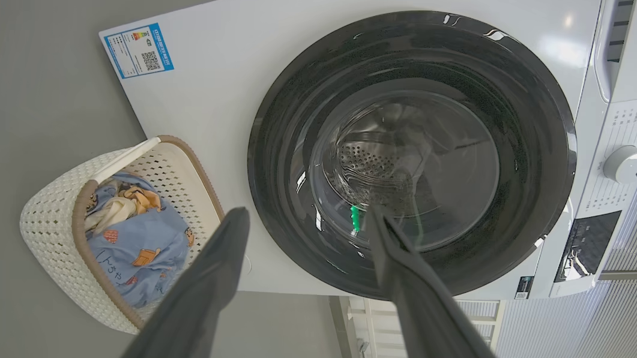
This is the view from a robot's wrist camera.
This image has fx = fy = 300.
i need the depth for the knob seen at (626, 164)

0.395 m

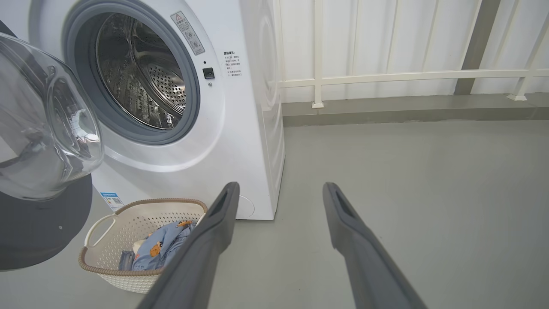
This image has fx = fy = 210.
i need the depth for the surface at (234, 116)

0.465 m

